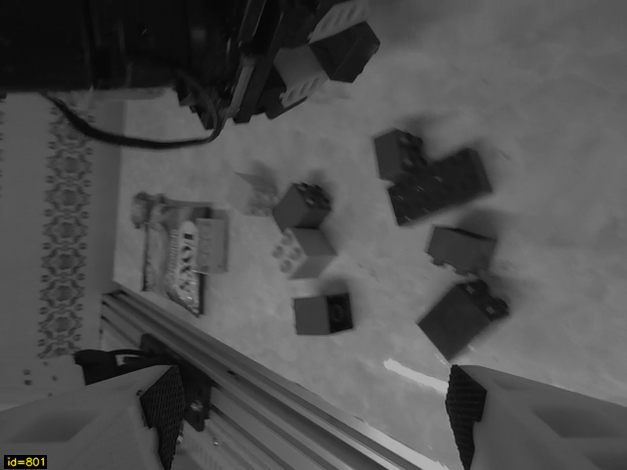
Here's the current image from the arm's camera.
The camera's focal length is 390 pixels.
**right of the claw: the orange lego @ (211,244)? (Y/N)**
N

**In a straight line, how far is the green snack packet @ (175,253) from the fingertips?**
43.8 cm

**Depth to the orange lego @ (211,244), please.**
44.2 cm

